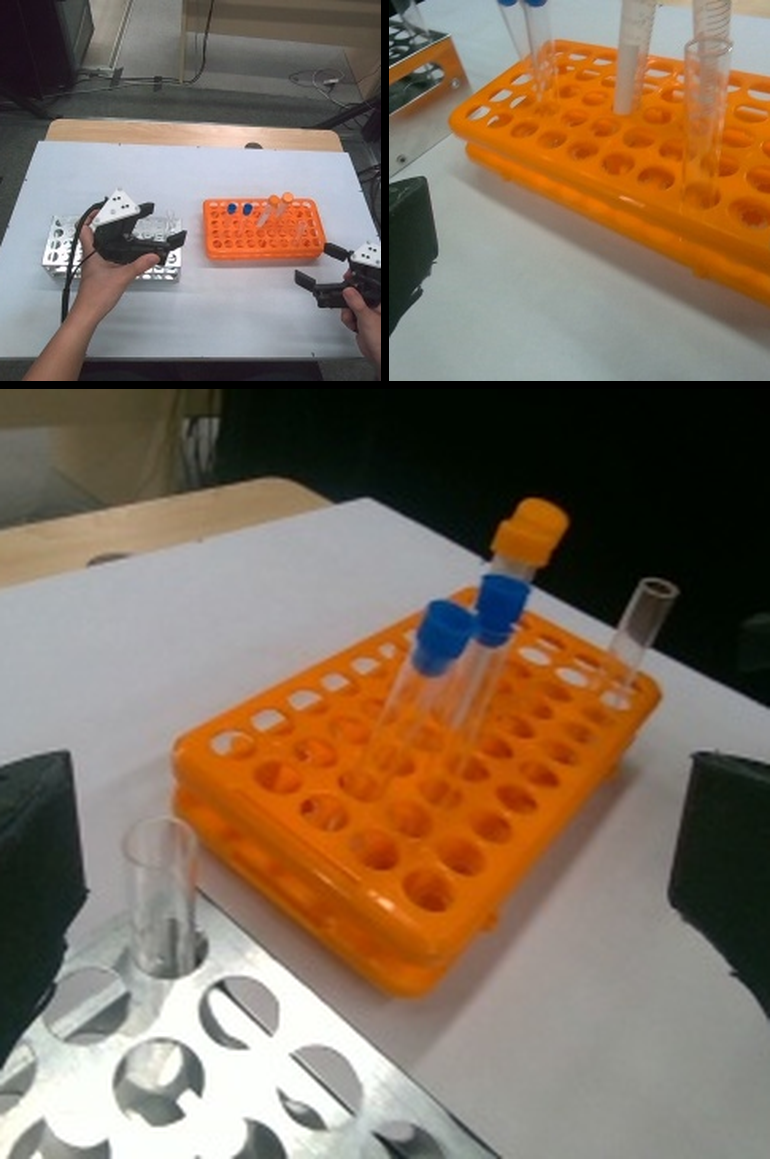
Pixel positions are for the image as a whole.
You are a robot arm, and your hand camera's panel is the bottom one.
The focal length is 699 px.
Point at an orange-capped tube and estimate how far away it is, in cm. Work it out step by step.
Location: (527, 537)
Edge pixels: (502, 527), (554, 553)
Size in the image = sqrt((554 - 502)^2 + (553 - 527)^2) = 58 px
Physical size ≈ 2.1 cm
Depth = focal length * physical size / size in the image = 699 * 2.1 / 58 = 25.3 cm
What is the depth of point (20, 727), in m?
0.318
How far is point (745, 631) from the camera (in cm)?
30.9
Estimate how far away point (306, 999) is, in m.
0.163
